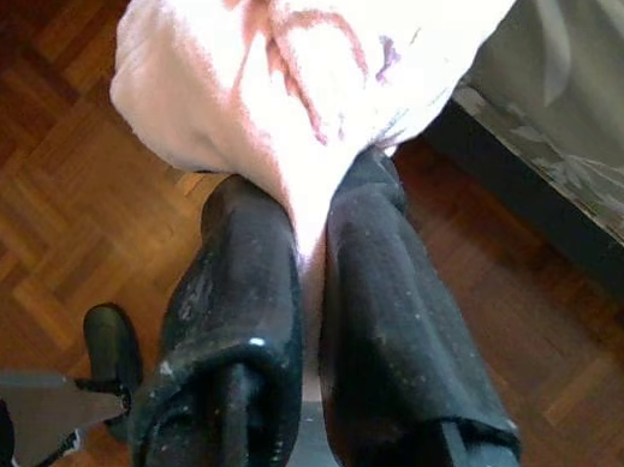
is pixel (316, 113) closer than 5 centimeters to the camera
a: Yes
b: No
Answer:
b
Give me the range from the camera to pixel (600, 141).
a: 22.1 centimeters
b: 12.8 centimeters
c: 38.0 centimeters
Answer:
c
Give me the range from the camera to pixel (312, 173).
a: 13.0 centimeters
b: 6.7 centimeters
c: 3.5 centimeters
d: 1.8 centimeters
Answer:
b
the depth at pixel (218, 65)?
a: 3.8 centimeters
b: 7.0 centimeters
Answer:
b
